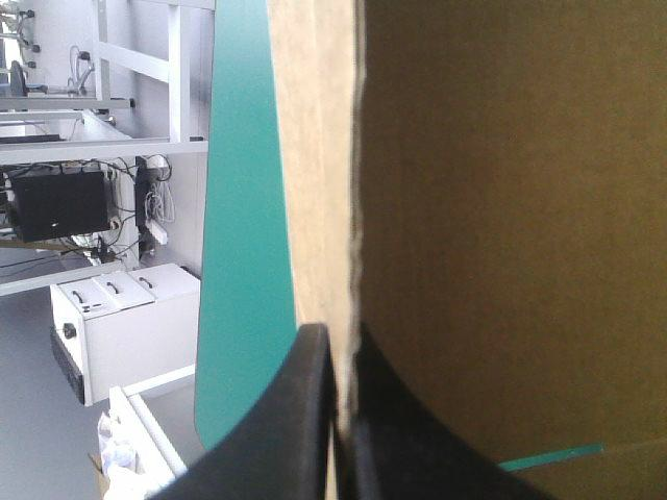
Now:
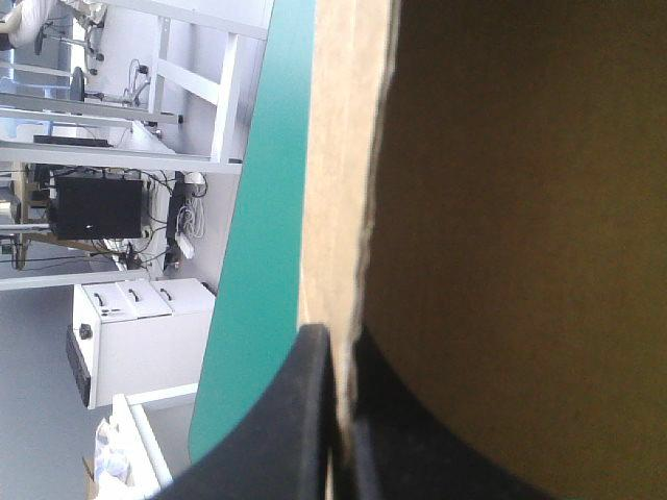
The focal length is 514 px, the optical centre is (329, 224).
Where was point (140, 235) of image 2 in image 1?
[109, 227]
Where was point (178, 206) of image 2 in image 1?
[144, 193]
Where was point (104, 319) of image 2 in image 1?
[87, 315]
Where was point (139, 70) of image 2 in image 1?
[80, 57]
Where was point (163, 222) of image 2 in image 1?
[130, 211]
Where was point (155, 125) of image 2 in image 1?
[107, 112]
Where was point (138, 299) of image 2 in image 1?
[118, 291]
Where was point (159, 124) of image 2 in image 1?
[111, 110]
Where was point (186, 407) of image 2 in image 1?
[184, 390]
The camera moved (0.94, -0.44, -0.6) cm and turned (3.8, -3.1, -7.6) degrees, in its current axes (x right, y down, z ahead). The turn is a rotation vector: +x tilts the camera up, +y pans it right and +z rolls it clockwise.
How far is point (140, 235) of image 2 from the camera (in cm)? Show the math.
Same point in image 1: (109, 227)
Lens distortion: small
Corrected for the turn = (109, 227) rotated by (-3.8, 3.1, 7.6) degrees = (140, 234)
Disparity in y = 234 - 235 = -1 px, too small to triangulate
Depth by eye: about 324.2 cm
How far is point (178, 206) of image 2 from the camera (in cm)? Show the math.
Same point in image 1: (144, 193)
Lens distortion: small
Corrected for the turn = (144, 193) rotated by (-3.8, 3.1, 7.6) degrees = (179, 205)
Disparity in x = 179 - 178 = 1 px, too small to triangulate
Depth by eye: about 319.8 cm
